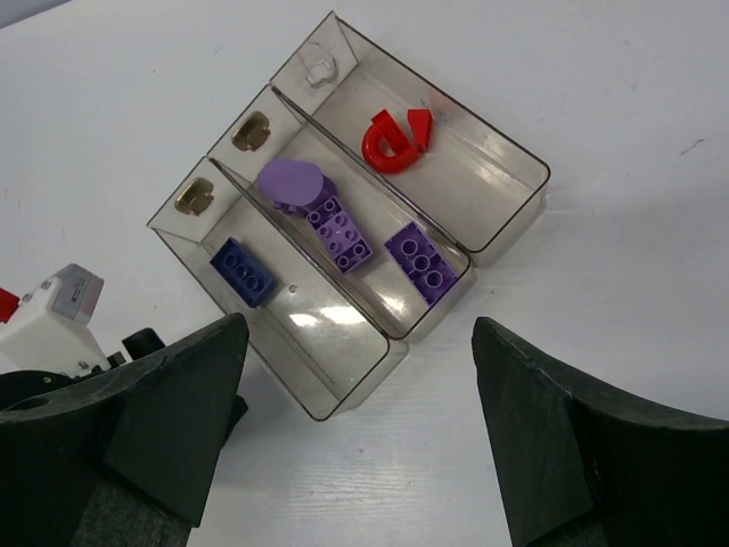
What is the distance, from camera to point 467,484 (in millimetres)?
329

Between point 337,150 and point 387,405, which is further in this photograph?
point 337,150

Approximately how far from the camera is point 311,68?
1.265 feet

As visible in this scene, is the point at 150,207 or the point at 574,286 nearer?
the point at 574,286

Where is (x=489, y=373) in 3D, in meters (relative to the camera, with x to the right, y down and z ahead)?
(0.033, 0.029, 0.126)

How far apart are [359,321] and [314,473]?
128 millimetres

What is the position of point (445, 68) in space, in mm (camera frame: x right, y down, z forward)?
(64, -180, 396)

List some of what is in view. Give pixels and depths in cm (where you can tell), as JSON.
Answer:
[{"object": "dark blue brick", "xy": [246, 272], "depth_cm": 39.8}, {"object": "clear tray", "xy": [514, 199]}]

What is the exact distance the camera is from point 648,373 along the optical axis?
0.308 meters

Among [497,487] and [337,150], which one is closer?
[497,487]

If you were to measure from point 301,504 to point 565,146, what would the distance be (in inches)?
14.07

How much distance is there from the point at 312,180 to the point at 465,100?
14.9 cm

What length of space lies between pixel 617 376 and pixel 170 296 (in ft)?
1.288

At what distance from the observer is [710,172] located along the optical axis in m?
0.320

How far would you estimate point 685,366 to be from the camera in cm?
30.3

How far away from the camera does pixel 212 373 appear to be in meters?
0.119

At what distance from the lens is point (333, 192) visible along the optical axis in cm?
39.0

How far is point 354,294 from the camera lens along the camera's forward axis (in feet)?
1.248
